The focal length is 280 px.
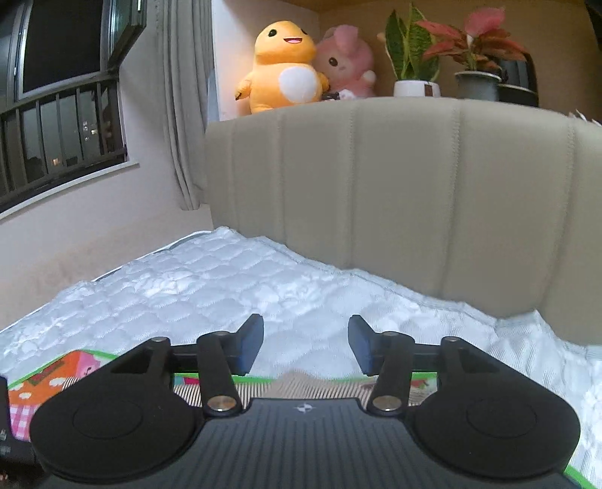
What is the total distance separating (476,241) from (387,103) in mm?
268

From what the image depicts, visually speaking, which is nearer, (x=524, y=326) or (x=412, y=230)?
(x=524, y=326)

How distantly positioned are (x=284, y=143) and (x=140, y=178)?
3.822 ft

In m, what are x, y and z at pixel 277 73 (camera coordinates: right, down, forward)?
(-0.089, -0.536, 0.713)

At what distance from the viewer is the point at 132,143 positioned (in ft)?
4.069

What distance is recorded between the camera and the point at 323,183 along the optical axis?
1.763ft

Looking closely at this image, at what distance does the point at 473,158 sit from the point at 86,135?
1.737 m

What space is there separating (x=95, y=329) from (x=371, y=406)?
57.6cm

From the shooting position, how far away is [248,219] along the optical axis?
29.01 inches

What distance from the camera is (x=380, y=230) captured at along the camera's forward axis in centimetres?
48.5

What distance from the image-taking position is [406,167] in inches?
16.37

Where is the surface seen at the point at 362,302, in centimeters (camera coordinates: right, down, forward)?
(9.2, 8.1, 45.8)

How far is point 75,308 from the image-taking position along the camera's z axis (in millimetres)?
475

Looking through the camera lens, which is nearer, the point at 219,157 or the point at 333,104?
the point at 333,104

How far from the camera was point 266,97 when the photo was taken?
29.20 inches

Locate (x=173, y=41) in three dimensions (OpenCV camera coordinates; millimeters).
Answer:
(-730, -1162, 1084)

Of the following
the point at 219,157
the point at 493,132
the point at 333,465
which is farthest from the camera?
the point at 219,157

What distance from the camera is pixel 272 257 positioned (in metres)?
0.629

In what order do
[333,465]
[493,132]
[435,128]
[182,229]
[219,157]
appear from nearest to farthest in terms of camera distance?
[333,465] < [493,132] < [435,128] < [219,157] < [182,229]

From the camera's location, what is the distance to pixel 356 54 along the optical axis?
792 mm

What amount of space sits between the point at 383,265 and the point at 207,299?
0.333 meters

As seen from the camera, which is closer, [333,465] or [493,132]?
[333,465]

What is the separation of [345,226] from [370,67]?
2.237 feet
